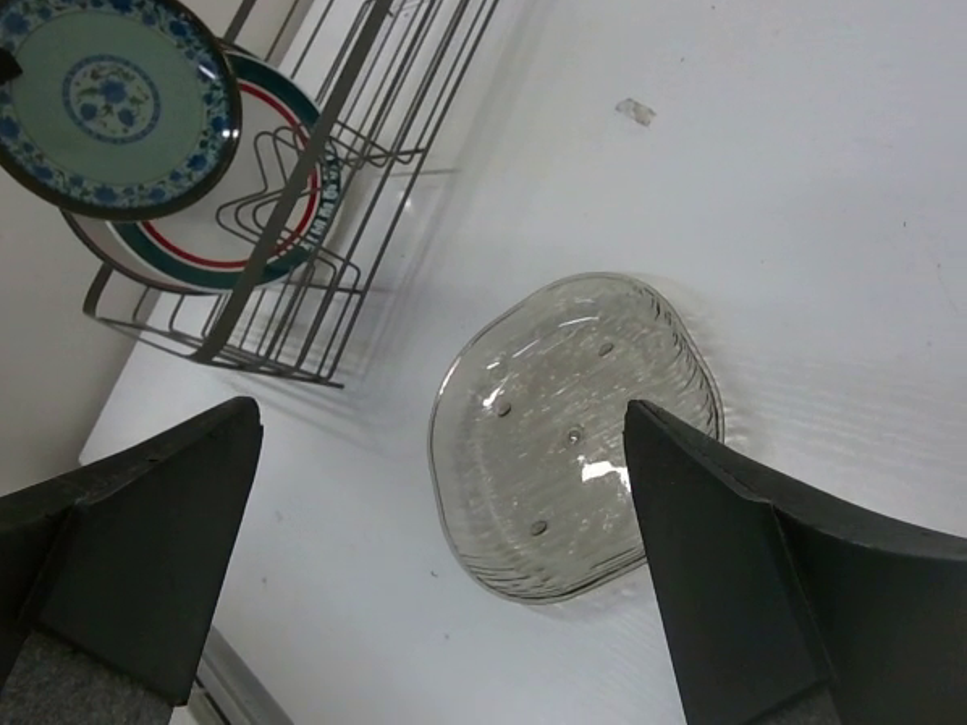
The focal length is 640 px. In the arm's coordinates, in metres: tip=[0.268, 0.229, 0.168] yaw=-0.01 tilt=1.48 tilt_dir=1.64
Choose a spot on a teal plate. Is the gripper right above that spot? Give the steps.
Teal plate: at (117, 125)
Going straight down, the gripper lands at: (698, 544)
Error right in the picture ≈ -0.238 m
Error up in the picture ≈ 0.253 m
Picture right, in the arm's axes = (cos(yaw), sin(yaw)) = (cos(-0.01), sin(-0.01)) = (1.000, -0.010)
Picture up, in the arm's axes = (-sin(yaw), cos(yaw)) = (0.010, 1.000)
Move = error right * picture right + error up * picture up = -0.238 * (1.000, -0.010) + 0.253 * (0.010, 1.000) = (-0.235, 0.255) m
New position = tip + move = (0.268, 0.229) + (-0.235, 0.255) = (0.033, 0.484) m
Length of the move = sqrt((-0.235)^2 + 0.255^2) = 0.347 m
Lined up (within 0.02 m)? 0.347 >= 0.02, so no
